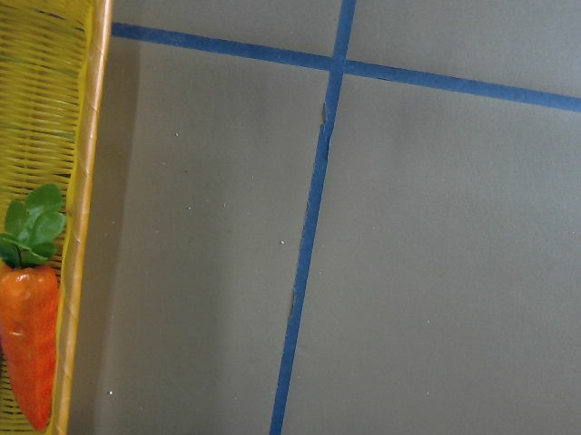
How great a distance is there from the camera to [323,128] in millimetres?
320

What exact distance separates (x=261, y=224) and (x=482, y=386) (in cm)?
23.0

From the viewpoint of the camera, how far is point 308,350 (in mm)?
347

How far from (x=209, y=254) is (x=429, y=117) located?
20.1cm

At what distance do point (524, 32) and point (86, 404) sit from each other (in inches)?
17.98

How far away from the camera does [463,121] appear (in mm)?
319

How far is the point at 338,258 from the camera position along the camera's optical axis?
33.5cm

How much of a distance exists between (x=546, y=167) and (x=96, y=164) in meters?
0.35

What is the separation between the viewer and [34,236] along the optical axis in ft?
0.98

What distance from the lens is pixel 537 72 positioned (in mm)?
313

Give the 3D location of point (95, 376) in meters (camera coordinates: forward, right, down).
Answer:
(0.350, -0.163, 0.134)

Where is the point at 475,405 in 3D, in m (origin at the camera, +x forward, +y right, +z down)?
(0.355, 0.155, 0.161)

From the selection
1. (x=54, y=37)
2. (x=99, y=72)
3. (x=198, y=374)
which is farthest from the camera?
(x=198, y=374)

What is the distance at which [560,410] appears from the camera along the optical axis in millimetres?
355

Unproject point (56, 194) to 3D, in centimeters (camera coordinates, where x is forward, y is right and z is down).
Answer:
(30.8, -17.3, -1.6)

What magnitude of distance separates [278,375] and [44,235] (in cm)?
21.1

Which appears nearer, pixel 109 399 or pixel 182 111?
pixel 182 111

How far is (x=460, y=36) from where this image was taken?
310 millimetres

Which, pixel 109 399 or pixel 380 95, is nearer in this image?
pixel 380 95

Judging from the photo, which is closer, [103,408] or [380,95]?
[380,95]

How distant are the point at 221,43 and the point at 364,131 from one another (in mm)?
125

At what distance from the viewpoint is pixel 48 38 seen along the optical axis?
0.30 metres

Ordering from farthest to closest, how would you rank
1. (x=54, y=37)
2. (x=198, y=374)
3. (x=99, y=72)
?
(x=198, y=374) → (x=54, y=37) → (x=99, y=72)
